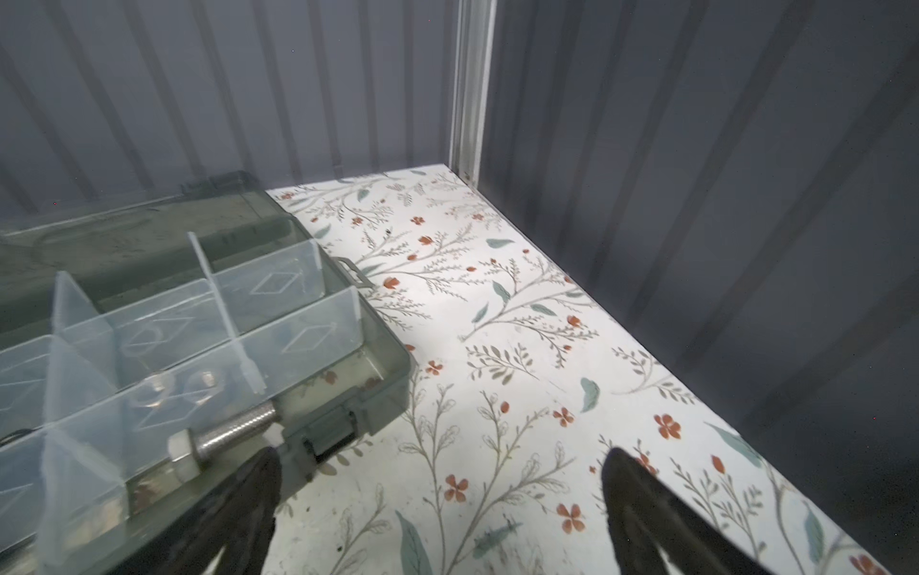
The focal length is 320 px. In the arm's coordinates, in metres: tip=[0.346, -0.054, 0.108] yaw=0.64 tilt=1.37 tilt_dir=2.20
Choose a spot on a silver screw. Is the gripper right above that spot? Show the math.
Silver screw: at (227, 439)
Where the gripper would land: (429, 563)
Gap right in the picture ≈ -0.115 m
Gap up in the picture ≈ 0.048 m
Picture right, in the arm's axes = (cos(yaw), sin(yaw)) = (cos(0.64), sin(0.64)) = (0.802, 0.597)
Picture up, in the arm's axes = (-sin(yaw), cos(yaw)) = (-0.597, 0.802)
Move = gap right × picture right + gap up × picture up = -0.115 × (0.802, 0.597) + 0.048 × (-0.597, 0.802) = (-0.121, -0.030) m
Target = tip + move = (0.346, -0.054) + (-0.121, -0.030) = (0.225, -0.084) m
Distance to move = √((-0.121)² + (-0.030)²) = 0.125 m
Lined up (within 0.02 m)? 0.125 ≥ 0.02, so no
